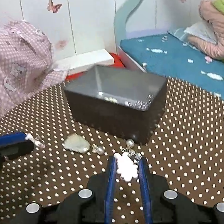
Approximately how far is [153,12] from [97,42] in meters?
0.608

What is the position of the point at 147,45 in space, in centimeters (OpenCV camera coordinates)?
(29.4, -56.5, 135.5)

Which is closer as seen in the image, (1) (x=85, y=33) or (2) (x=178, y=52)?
(2) (x=178, y=52)

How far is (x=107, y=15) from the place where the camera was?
1.359 meters

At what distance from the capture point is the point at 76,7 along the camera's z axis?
49.25 inches

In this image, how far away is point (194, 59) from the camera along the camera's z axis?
3.613 feet

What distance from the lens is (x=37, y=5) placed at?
1138 millimetres

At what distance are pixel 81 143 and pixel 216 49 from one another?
1.234 m

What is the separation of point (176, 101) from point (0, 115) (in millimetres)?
882

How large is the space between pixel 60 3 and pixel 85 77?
1.281 metres

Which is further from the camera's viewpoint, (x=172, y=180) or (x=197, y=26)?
(x=197, y=26)

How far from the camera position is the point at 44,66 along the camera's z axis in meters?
1.144

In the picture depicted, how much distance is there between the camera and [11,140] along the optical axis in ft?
0.577

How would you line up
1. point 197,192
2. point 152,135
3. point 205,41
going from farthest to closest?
point 205,41 > point 152,135 > point 197,192

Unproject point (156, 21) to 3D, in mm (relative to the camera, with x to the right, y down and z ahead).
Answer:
(417, -898, 1477)

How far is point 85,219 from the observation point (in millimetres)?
60

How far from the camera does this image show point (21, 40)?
0.952 m

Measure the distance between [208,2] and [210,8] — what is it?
0.254 ft

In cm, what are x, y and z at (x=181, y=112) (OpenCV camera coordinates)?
(12.5, 0.1, 29.2)

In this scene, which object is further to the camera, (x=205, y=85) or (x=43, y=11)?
(x=43, y=11)

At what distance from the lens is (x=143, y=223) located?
0.161 meters

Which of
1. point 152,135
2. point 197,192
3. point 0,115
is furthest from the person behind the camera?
point 0,115

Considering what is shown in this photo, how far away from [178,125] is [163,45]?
1.255 metres
